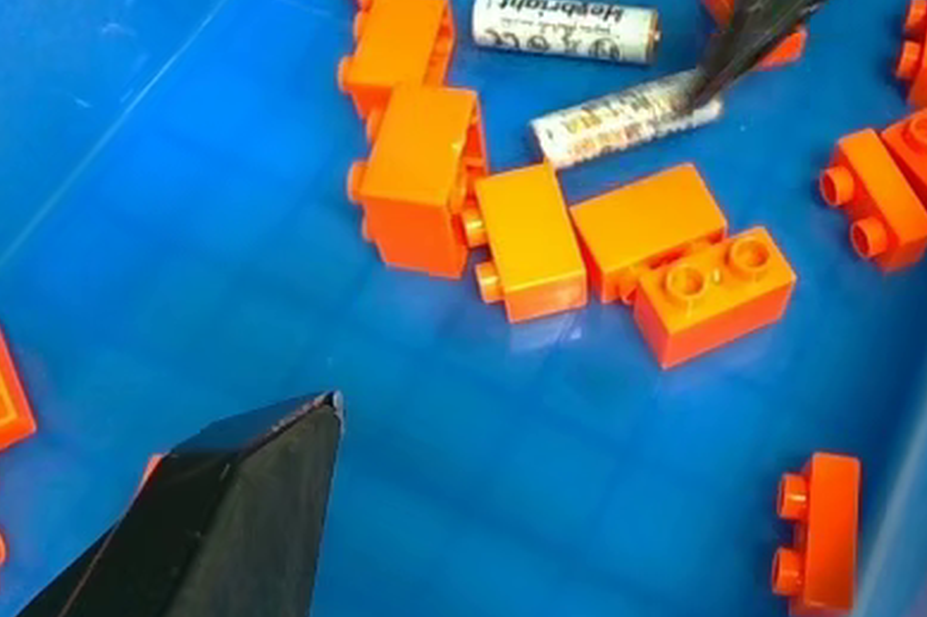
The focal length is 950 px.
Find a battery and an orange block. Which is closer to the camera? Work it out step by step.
Battery: pixel (573, 29), depth ≈ 23.1 cm
Orange block: pixel (716, 294), depth ≈ 19.4 cm
Depths: 19.4 < 23.1
Closer to the camera: orange block
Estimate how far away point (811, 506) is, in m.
0.178
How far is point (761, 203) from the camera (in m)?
0.221
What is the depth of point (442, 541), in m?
0.189
